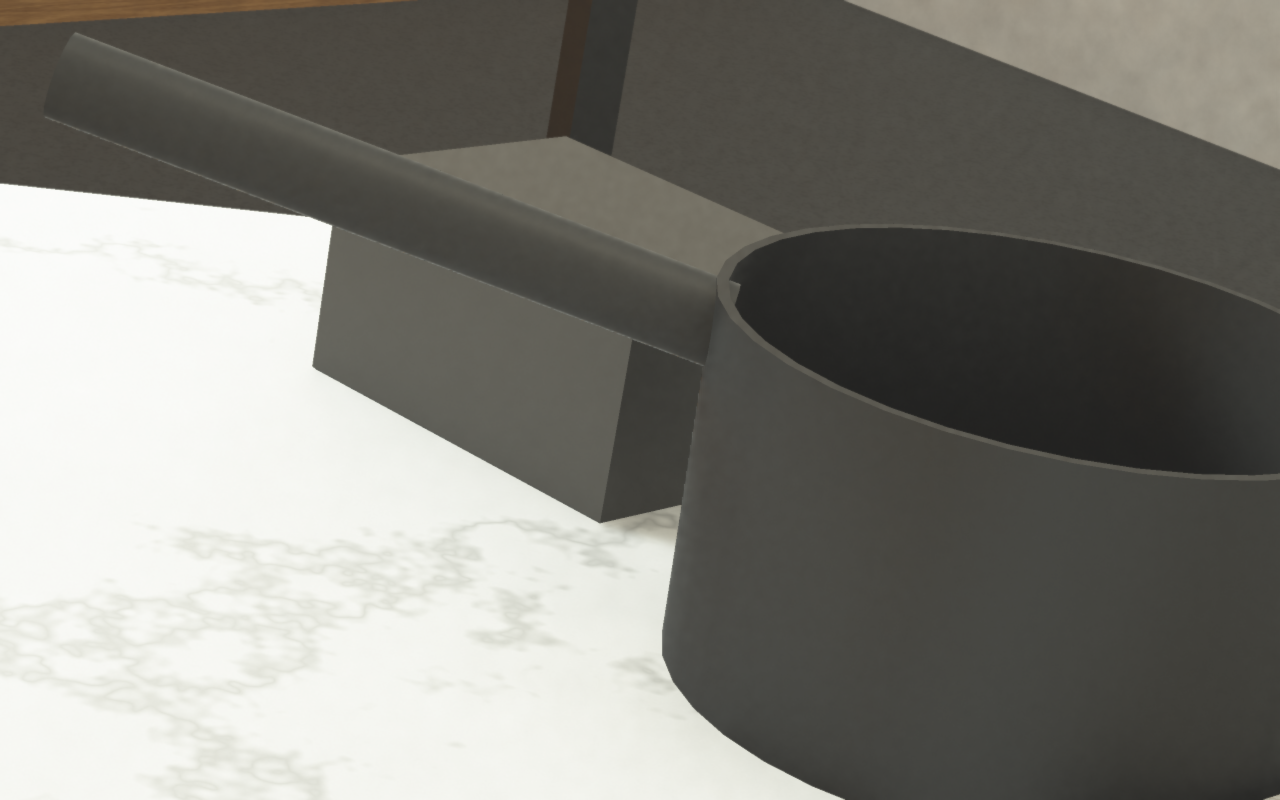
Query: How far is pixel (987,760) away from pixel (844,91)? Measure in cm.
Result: 326.2 cm.
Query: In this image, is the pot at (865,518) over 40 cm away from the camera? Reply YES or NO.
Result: YES.
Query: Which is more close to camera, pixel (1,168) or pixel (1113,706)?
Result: Pixel (1113,706).
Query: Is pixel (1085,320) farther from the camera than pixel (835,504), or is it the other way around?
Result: Pixel (1085,320).
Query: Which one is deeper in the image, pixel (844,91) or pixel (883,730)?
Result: Pixel (844,91).
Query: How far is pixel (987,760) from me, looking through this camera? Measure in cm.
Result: 77.2 cm.
